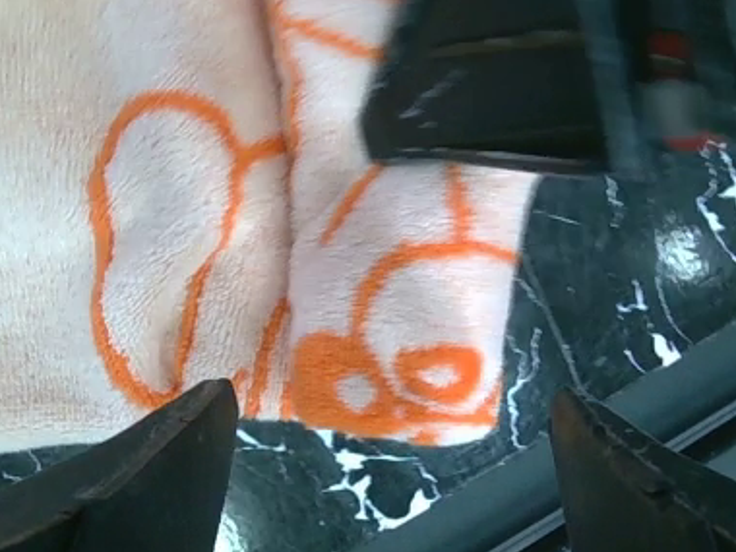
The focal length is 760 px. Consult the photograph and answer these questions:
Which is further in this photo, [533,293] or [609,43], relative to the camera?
[533,293]

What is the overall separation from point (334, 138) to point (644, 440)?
110mm

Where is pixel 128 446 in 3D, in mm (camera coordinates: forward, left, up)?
(108, 34, -24)

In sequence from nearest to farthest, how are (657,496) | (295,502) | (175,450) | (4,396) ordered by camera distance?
(657,496) → (175,450) → (4,396) → (295,502)

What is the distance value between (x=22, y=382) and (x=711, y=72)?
0.609ft

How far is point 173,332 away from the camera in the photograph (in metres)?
0.214

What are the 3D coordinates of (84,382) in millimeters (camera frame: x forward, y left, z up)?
(212, 79, -30)

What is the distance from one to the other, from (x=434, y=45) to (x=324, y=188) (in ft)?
0.169

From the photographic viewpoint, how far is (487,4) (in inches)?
5.61

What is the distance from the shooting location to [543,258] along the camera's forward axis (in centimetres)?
24.3

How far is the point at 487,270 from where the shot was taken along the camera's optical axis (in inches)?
7.41

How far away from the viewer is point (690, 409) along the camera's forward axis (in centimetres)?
26.9

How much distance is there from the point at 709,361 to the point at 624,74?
17.9 centimetres

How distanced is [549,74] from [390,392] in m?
0.091

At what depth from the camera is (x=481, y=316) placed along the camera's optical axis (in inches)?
7.45

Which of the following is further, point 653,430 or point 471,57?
point 653,430

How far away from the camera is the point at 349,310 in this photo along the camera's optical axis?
0.194 m

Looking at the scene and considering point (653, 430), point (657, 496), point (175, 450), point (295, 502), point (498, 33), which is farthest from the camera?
point (653, 430)

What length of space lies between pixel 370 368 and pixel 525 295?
0.074m

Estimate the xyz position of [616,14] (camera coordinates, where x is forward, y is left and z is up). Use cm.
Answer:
(11.6, -3.8, 4.0)

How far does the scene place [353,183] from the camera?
0.191 meters

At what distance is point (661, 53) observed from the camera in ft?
0.370

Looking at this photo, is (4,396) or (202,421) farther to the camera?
(4,396)
